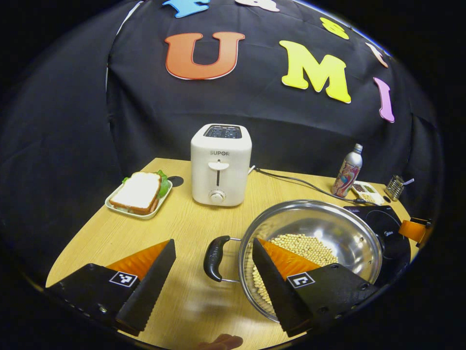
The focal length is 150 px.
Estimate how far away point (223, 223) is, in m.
0.295
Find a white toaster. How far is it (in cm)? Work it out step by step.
Pixel: (221, 144)
Endpoints: (191, 162), (249, 167)
Apparent span = √((249 - 191)² + (167 - 162)²) = 58 px
True span ≈ 10.9 cm
Depth = focal length × true span / apparent span = 150 × 10.9 / 58 = 28.2 cm
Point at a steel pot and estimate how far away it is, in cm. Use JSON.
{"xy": [318, 219], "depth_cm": 23.9}
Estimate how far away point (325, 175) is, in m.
0.572
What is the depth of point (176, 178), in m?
0.423
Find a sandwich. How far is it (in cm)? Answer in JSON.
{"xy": [136, 198], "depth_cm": 28.7}
